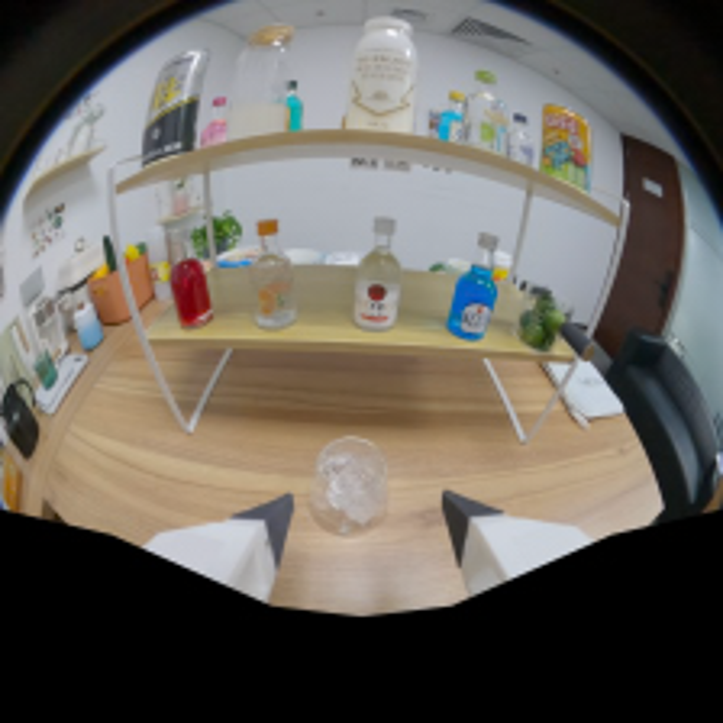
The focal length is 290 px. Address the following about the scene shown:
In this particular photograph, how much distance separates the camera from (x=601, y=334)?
2.02m

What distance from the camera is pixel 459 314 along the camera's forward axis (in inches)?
9.57

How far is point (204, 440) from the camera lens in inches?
12.78

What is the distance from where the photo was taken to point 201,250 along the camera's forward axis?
1168mm

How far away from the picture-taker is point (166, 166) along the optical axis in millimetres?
131

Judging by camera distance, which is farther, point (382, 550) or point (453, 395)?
point (453, 395)

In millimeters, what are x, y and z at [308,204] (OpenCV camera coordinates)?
(-376, -1117, 1737)

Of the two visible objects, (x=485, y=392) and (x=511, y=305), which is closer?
(x=511, y=305)

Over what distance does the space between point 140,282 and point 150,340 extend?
0.54 meters

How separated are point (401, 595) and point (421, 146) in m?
0.37

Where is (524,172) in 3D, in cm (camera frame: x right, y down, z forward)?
(12.0, -14.0, 14.3)

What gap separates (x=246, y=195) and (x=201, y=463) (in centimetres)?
201.1

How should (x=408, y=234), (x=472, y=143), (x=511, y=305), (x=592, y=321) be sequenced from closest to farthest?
(x=472, y=143) < (x=592, y=321) < (x=511, y=305) < (x=408, y=234)

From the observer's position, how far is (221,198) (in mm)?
1604

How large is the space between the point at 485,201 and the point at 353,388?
6.565ft

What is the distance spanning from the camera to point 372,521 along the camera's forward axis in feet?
0.82

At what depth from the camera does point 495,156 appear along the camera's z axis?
13.8 cm

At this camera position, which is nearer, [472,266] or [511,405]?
[472,266]

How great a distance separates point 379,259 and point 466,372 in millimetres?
319

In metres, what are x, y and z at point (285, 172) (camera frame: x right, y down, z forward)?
(-0.527, -1.325, 1.573)

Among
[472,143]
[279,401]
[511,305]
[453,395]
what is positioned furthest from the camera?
[453,395]

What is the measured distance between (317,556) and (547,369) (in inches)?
20.30

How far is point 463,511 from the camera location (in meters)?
0.10
